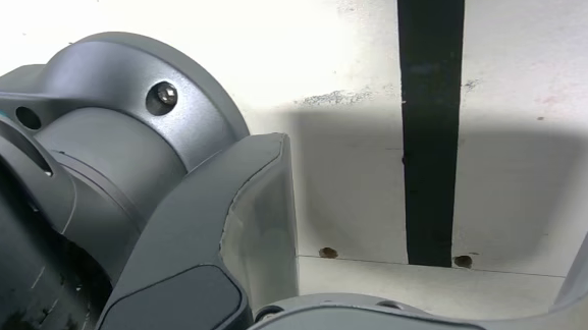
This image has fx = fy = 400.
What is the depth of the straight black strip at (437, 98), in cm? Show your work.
True size ≈ 2.0 cm
Edge pixels: (402, 98), (460, 98)
Size in the image = 460 - 402 = 58 px
Distance from the camera = focal length · true size / size in the image = 400 · 2.0 / 58 = 13.8 cm
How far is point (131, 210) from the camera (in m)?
0.136
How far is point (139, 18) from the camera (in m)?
0.155
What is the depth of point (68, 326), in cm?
11.5
